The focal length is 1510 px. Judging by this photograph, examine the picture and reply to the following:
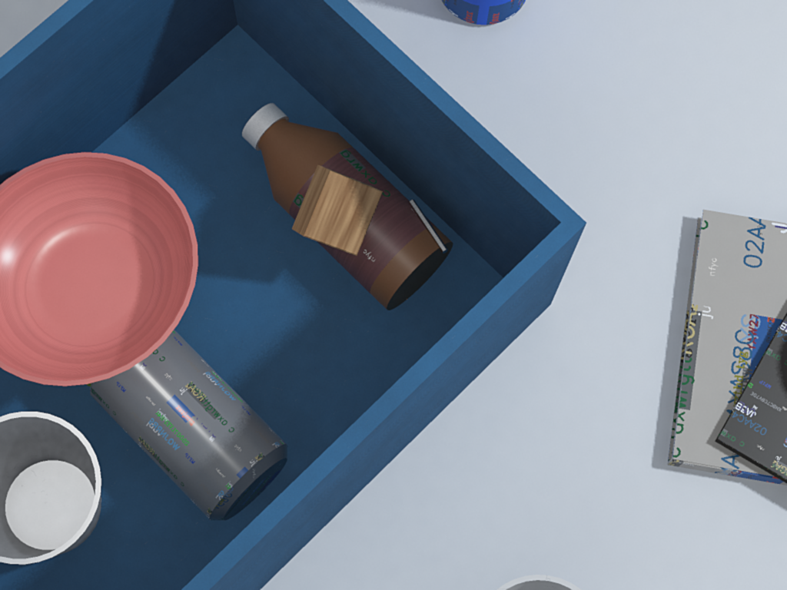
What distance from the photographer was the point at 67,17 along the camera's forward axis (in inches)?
33.91

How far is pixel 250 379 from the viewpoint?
0.98 meters

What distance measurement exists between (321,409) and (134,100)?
0.794 ft

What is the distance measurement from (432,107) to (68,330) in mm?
260

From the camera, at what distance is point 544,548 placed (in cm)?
95.3

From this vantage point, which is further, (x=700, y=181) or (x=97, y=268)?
(x=700, y=181)

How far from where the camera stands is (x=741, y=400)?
37.55 inches

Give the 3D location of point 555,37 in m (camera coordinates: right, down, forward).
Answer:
(0.112, -0.179, 1.049)

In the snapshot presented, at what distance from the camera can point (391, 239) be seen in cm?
94.1

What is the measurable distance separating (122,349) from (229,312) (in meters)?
0.10

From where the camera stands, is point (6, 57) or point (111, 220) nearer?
point (6, 57)

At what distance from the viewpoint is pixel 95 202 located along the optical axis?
0.94 meters

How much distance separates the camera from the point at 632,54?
104.6 centimetres

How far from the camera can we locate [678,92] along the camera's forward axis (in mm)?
1039

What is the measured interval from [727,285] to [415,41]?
27.1 centimetres

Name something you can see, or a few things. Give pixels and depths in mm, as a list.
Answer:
- bowl (90, 267): 929 mm

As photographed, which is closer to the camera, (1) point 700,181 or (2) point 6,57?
(2) point 6,57

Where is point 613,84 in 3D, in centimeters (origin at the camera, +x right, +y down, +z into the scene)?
(15.1, -14.5, 104.0)
